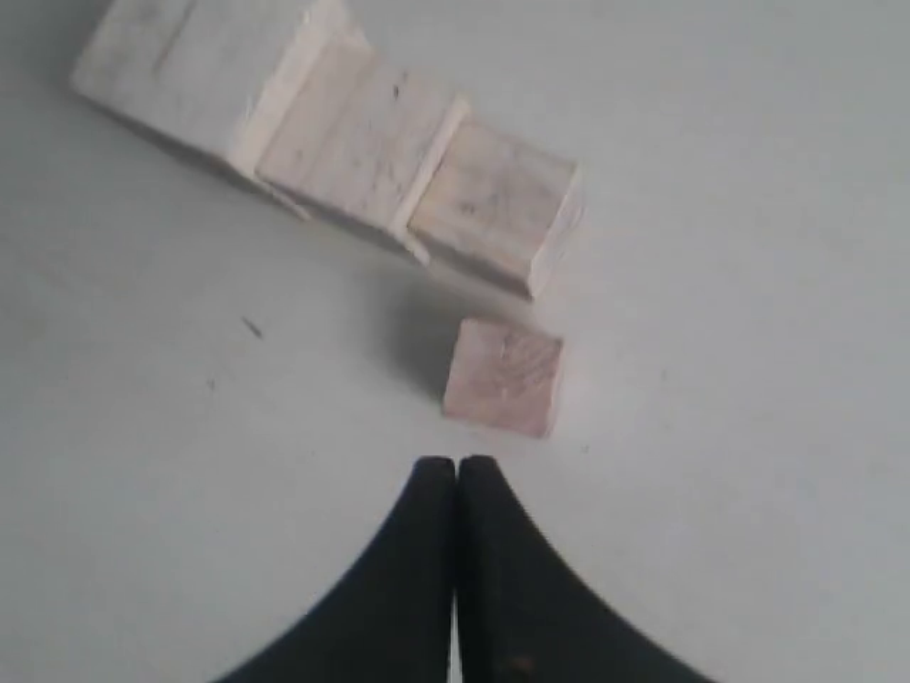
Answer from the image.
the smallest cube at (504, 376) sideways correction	2 centimetres right
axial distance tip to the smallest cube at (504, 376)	13 centimetres
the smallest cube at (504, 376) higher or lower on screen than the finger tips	higher
